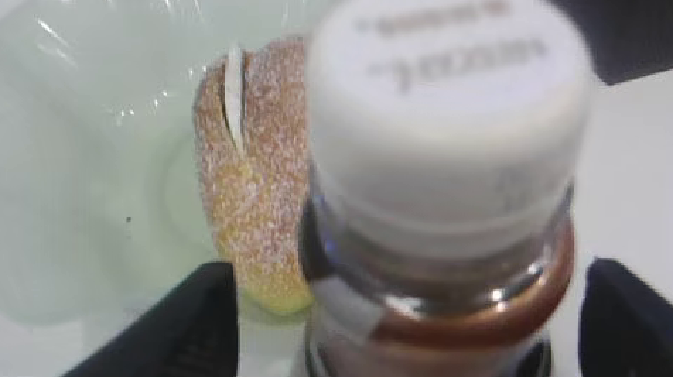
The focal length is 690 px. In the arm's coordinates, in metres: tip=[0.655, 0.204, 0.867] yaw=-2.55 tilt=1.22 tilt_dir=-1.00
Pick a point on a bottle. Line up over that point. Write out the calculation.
Bottle: pixel (448, 85)
Spot straight below the gripper: (408, 308)
Offset right in the image ≈ 0.000 m
Offset up in the image ≈ -0.016 m (measured parallel to the ground, though from here the point appears above the landing spot)
Image right, in the arm's axes = (cos(yaw), sin(yaw)) = (cos(-2.55), sin(-2.55)) = (-0.830, -0.558)
Image up, in the arm's axes = (-sin(yaw), cos(yaw)) = (0.558, -0.830)
Move = offset right * image right + offset up * image up = 0.000 * (-0.830, -0.558) + (-0.016) * (0.558, -0.830) = (-0.009, 0.013) m
Goal = tip + move = (0.655, 0.204) + (-0.009, 0.013) = (0.646, 0.217) m
Length of the move = sqrt((-0.009)^2 + 0.013^2) = 0.016 m
Lined up before the move (within 0.02 m)? 0.016 < 0.02, so yes
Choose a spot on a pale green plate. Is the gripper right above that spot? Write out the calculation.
Pale green plate: pixel (69, 171)
Spot straight below the gripper: (408, 308)
Offset right in the image ≈ -0.122 m
Offset up in the image ≈ 0.116 m
Image right, in the arm's axes = (cos(yaw), sin(yaw)) = (cos(-2.55), sin(-2.55)) = (-0.830, -0.558)
Image up, in the arm's axes = (-sin(yaw), cos(yaw)) = (0.558, -0.830)
Move = offset right * image right + offset up * image up = -0.122 * (-0.830, -0.558) + 0.116 * (0.558, -0.830) = (0.166, -0.028) m
Goal = tip + move = (0.655, 0.204) + (0.166, -0.028) = (0.821, 0.176) m
Length of the move = sqrt(0.166^2 + (-0.028)^2) = 0.168 m
Lined up (within 0.02 m)? 0.168 >= 0.02, so no
